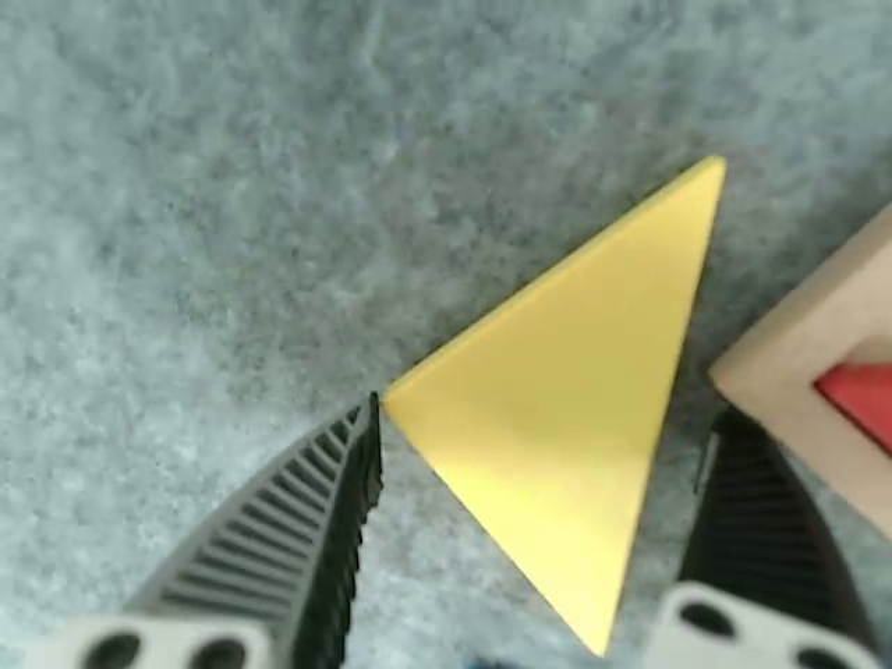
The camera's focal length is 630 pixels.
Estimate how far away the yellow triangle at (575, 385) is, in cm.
12.6
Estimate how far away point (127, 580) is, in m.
0.17
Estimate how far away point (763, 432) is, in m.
0.11
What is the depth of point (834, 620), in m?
0.07
